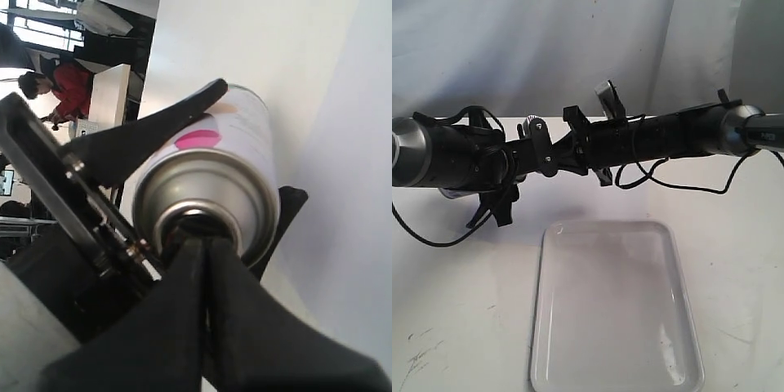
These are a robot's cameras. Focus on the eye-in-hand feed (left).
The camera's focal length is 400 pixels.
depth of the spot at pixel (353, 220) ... 21.2 centimetres
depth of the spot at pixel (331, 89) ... 23.9 centimetres
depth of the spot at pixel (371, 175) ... 20.3 centimetres
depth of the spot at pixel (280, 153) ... 28.6 centimetres
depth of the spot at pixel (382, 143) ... 19.9 centimetres
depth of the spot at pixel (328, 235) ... 22.9 centimetres
